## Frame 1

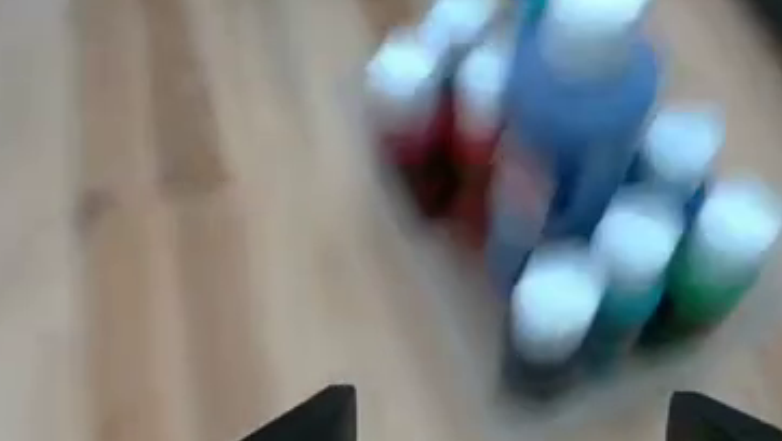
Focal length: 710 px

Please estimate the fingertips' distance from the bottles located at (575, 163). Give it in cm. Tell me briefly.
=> My estimate: 13.5 cm.
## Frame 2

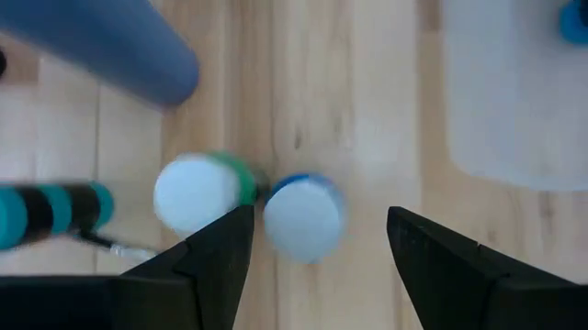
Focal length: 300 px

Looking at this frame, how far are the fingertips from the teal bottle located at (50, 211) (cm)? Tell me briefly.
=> The teal bottle located at (50, 211) is 13.9 cm away.
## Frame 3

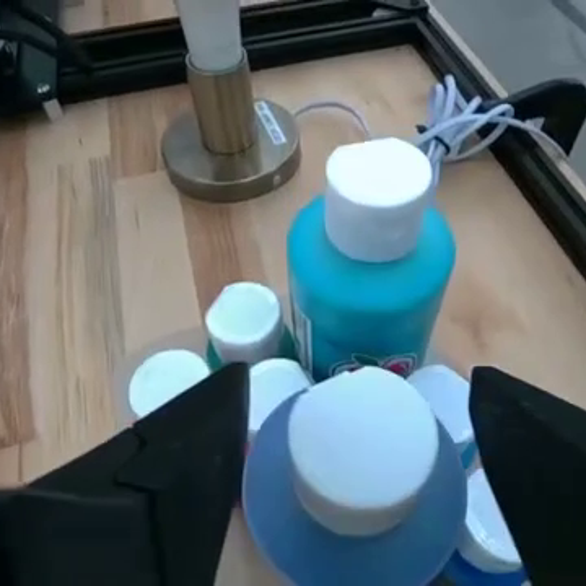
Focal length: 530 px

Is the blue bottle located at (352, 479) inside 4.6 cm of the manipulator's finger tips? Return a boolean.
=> True
